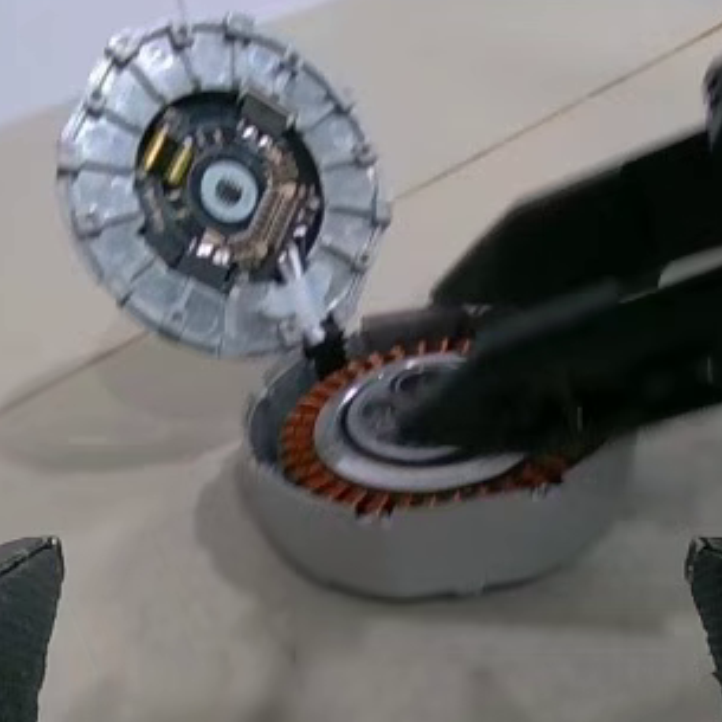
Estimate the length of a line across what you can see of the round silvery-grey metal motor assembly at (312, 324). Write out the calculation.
Actual span ≈ 14.5 cm
Endpoints: (100, 62), (520, 581)
Span in pixels = √((520 - 100)² + (581 - 62)²) = 668 px
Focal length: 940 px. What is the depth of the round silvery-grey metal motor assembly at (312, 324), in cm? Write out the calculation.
Depth = focal length · actual span / span in pixels = 940 · 14.5 / 668 = 20.4 cm
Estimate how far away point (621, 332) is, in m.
0.166
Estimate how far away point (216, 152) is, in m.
0.203
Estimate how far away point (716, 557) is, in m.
0.099
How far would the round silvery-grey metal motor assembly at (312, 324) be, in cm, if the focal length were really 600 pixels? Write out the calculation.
Depth = focal length · actual span / span in pixels = 600 · 14.5 / 668 = 13.0 cm
